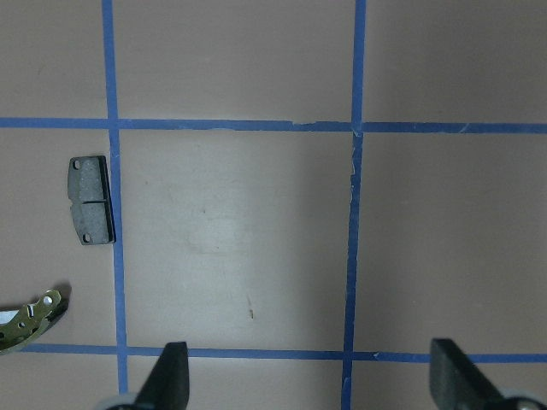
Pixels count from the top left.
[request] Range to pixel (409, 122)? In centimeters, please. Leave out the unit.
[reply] 38.6
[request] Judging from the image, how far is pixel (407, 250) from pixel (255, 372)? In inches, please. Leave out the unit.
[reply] 8.1
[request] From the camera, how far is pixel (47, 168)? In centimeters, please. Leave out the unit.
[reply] 39.9
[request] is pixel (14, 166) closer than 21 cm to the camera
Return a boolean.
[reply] False
